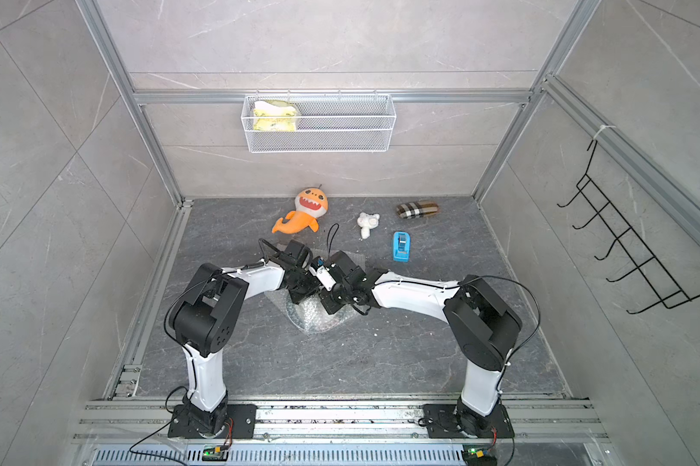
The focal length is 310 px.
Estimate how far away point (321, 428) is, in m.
0.746
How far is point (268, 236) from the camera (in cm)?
111.5
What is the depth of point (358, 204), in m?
1.209
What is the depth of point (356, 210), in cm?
119.2
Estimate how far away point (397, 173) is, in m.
1.179
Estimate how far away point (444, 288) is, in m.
0.542
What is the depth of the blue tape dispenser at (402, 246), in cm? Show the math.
Actual span ≈ 10.9 cm
Edges: (402, 230), (402, 262)
Span in the image = 262 - 230 = 32 px
Distance from the camera = focal length × actual span / span in the image = 310 × 10.9 / 32 = 105.6 cm
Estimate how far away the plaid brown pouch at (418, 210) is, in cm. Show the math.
Actual span ≈ 16.1 cm
Edges: (396, 210), (439, 210)
Span in the image = 439 - 396 = 43 px
Distance from the camera = focal length × actual span / span in the image = 310 × 16.1 / 43 = 116.1 cm
